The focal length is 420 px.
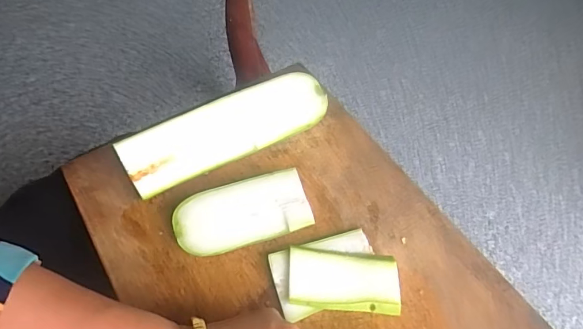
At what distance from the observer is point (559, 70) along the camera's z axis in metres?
1.201

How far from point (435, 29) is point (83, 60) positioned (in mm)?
998

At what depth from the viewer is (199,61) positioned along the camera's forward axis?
1.083 m

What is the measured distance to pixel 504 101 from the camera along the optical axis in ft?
3.584

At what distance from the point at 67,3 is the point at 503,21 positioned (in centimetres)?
131.3

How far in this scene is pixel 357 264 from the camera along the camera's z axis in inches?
14.38

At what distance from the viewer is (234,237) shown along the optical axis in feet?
1.203

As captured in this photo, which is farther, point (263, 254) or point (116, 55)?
point (116, 55)

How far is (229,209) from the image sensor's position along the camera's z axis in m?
0.380

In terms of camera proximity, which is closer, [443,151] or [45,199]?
[45,199]

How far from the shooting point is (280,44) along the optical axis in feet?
3.785

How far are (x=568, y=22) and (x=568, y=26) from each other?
23mm

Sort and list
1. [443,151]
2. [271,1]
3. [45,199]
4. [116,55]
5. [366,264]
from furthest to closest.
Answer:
1. [271,1]
2. [116,55]
3. [443,151]
4. [45,199]
5. [366,264]

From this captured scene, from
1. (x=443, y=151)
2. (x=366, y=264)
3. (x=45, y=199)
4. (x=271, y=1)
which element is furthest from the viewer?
(x=271, y=1)

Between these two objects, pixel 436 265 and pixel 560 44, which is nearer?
pixel 436 265

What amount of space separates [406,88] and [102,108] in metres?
0.750

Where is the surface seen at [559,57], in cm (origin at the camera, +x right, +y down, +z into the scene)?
(78.9, -31.5, 123.5)

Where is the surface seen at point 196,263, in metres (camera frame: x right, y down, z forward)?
(-0.085, 0.089, 0.377)

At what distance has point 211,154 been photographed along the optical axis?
40.3 cm

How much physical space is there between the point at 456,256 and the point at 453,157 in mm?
632

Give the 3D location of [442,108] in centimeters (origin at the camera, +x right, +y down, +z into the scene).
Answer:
(38.3, -14.3, 106.5)

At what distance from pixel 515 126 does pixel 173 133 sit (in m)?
0.932

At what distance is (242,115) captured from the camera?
41.4cm
